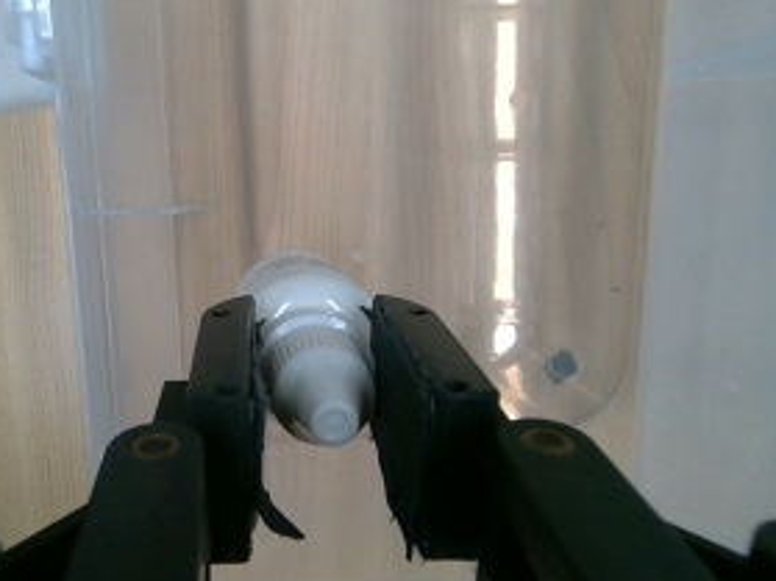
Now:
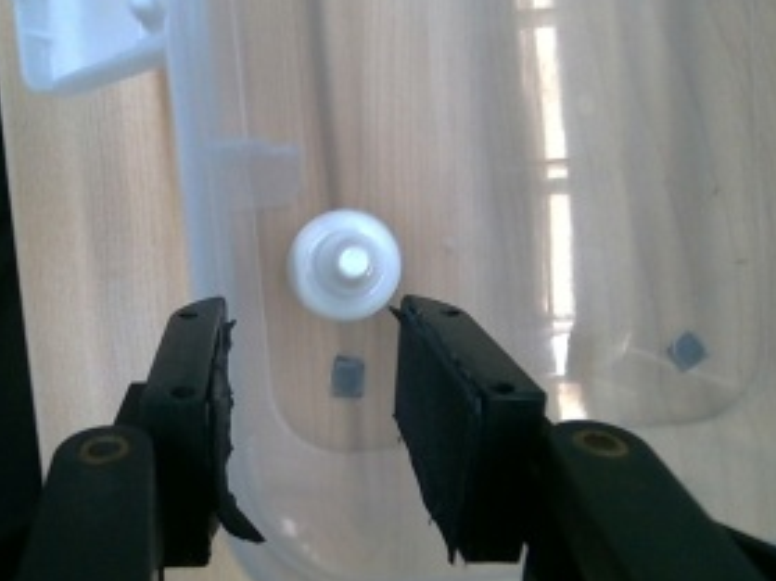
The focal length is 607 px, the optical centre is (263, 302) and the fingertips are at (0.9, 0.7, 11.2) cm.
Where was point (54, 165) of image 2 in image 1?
out of view
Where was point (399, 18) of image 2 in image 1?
[324, 30]
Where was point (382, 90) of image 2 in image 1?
[302, 104]
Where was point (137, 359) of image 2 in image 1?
[57, 348]
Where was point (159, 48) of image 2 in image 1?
[52, 101]
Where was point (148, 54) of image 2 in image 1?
[45, 101]
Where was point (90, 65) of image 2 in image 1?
out of view
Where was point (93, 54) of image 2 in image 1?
out of view
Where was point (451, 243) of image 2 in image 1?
[359, 258]
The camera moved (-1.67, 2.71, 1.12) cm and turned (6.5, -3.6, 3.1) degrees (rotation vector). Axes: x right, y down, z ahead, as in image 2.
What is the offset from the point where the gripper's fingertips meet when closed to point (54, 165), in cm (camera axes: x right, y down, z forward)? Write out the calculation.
In image 1: out of view, so can't triangulate
Estimated depth: about 21.9 cm
Right of the camera = (x - centre x) * depth / focal length = (54 - 263) * 21.9 / 607 = -7.5 cm
Down from the camera = (y - centre y) * depth / focal length = (165 - 302) * 21.9 / 607 = -4.9 cm
Offset = (right, down, depth) - fingertips = (-7.5, -4.9, 21.9) - (0.9, 0.7, 11.2) = (-8.4, -5.6, 10.7) cm
Between the fingers? no
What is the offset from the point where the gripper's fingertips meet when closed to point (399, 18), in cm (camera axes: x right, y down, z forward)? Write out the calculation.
In image 1: (324, 30)
Lens distortion: small
Corrected for the turn = (324, 30) rotated by (-6.5, 3.6, -3.1) degrees = (347, 104)
Parallax in y = 104 - 18 = 86 px
Pixels from centre = 104 - 302 = -198 px
Depth = (focal length * move down - pixels from centre * move ahead) / parallax = (607 * 2.71 - (-198) * 1.12) / 86 = (1644.97 - (-221.76)) / 86 = 1866.73 / 86 = 21.7 cm
Right of the camera = (x - centre x) * depth / focal length = (399 - 263) * 21.7 / 607 = 4.9 cm
Down from the camera = (y - centre y) * depth / focal length = (18 - 302) * 21.7 / 607 = -10.2 cm
Offset = (right, down, depth) - fingertips = (4.9, -10.2, 21.7) - (0.9, 0.7, 11.2) = (4.0, -10.9, 10.5) cm
Between the fingers? no
